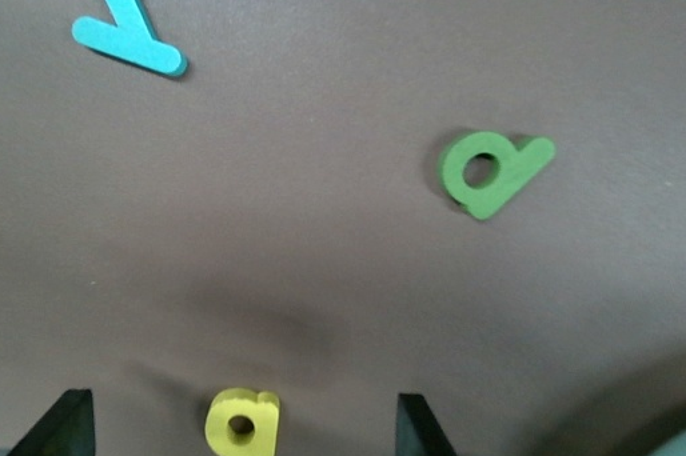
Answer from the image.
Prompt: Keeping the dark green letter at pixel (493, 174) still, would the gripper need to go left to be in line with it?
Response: nope

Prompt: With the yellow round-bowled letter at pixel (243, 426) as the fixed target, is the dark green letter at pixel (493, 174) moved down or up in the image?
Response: down

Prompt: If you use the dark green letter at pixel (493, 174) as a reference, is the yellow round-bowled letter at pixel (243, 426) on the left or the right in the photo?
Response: left

